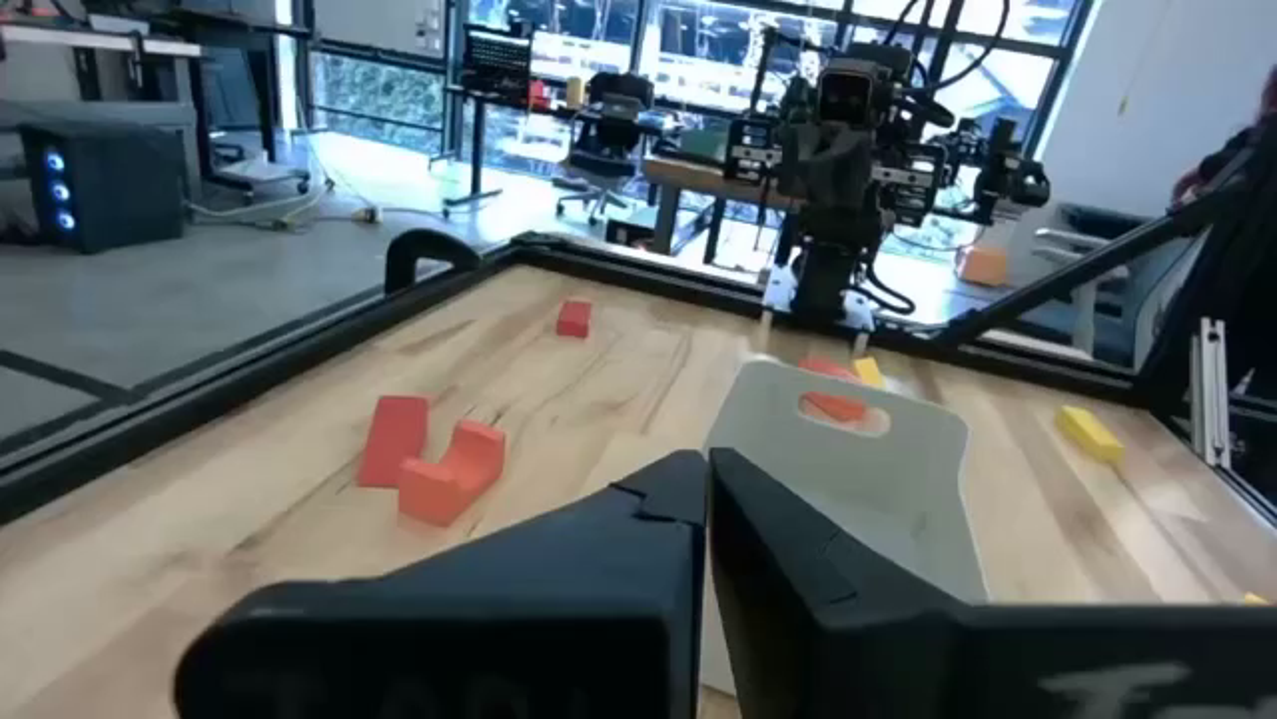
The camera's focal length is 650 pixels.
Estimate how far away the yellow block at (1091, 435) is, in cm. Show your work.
Real size ≈ 7.0 cm
Edge pixels: (1061, 407), (1118, 460)
Size in pixels = √((1118 - 1061)² + (460 - 407)²) = 78 px
Depth = focal length × real size / size in pixels = 650 × 7.0 / 78 = 58.3 cm
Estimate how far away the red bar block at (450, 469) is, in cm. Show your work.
Real size ≈ 6.7 cm
Edge pixels: (404, 512), (494, 430)
Size in pixels = √((494 - 404)² + (512 - 430)²) = 122 px
Depth = focal length × real size / size in pixels = 650 × 6.7 / 122 = 35.7 cm
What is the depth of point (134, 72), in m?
3.204
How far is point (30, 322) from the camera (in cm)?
213.2
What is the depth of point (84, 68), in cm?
322.8
